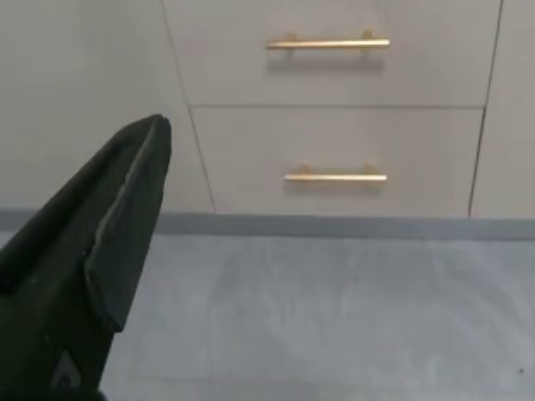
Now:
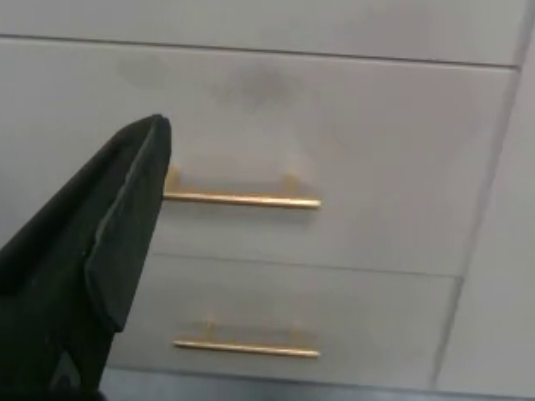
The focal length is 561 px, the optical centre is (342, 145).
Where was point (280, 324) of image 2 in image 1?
[356, 163]
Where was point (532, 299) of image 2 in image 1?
[534, 125]
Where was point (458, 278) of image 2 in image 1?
[482, 110]
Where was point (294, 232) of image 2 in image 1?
[369, 78]
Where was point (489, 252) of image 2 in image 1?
[502, 86]
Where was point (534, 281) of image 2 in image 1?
[534, 109]
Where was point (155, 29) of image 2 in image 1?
out of view
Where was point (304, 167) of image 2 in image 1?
[377, 24]
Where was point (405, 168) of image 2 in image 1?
[443, 20]
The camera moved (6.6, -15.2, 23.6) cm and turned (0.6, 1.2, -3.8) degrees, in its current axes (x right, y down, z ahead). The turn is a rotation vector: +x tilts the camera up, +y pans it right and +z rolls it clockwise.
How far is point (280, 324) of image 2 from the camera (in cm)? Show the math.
In image 1: (356, 163)
Lens distortion: small
Corrected for the turn = (356, 163) rotated by (-0.6, -1.2, 3.8) degrees = (343, 169)
Disparity in y = 169 − 324 = -155 px
Pixels from centre = 169 − 145 = 24 px
Depth = (focal length × move down − pixels from centre × move ahead) ÷ disparity = (561 × (-15.2) − 24 × 23.6) ÷ (-155) = (-8527.2 − 566.4) ÷ (-155) = -9093.6 ÷ (-155) = 58.7 cm
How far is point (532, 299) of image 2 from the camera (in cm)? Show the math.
In image 1: (534, 125)
Lens distortion: small
Corrected for the turn = (534, 125) rotated by (-0.6, -1.2, 3.8) degrees = (522, 143)
Disparity in y = 143 − 299 = -156 px
Pixels from centre = 143 − 145 = -2 px
Depth = (focal length × move down − pixels from centre × move ahead) ÷ disparity = (561 × (-15.2) − (-2) × 23.6) ÷ (-156) = (-8527.2 − (-47.2)) ÷ (-156) = -8480 ÷ (-156) = 54.4 cm
